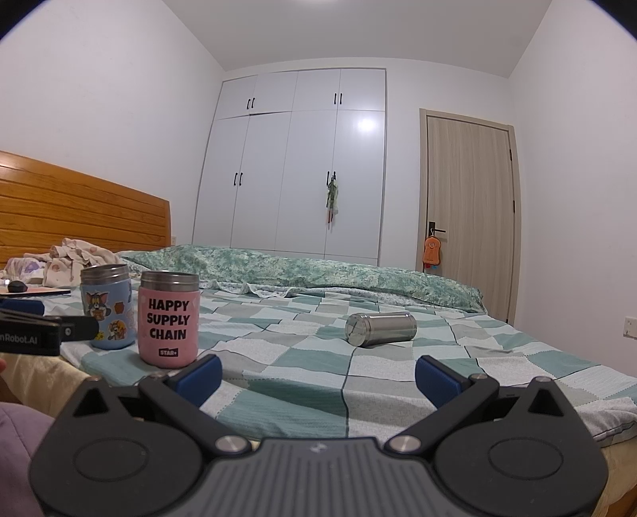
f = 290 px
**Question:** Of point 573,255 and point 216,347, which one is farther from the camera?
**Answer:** point 573,255

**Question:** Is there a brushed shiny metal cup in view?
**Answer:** yes

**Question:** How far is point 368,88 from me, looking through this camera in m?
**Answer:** 2.30 m

